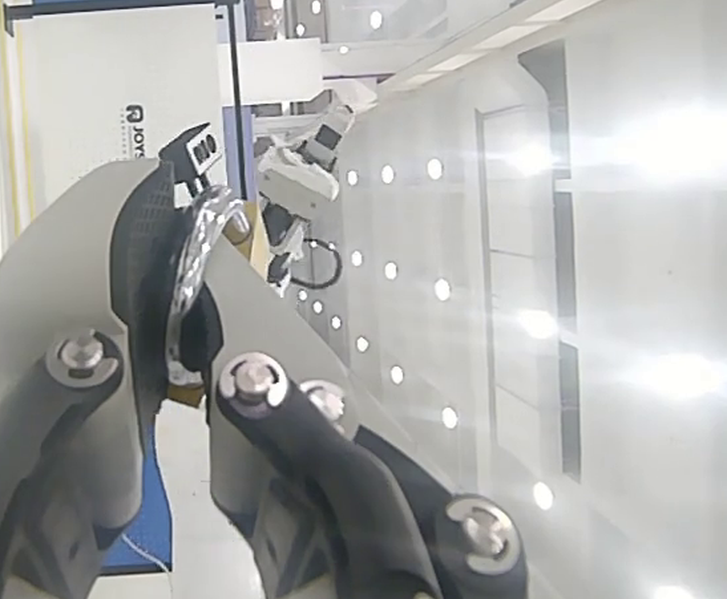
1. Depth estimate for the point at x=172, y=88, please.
3.02 meters
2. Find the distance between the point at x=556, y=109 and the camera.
4.59 meters
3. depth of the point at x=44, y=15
2.80 meters
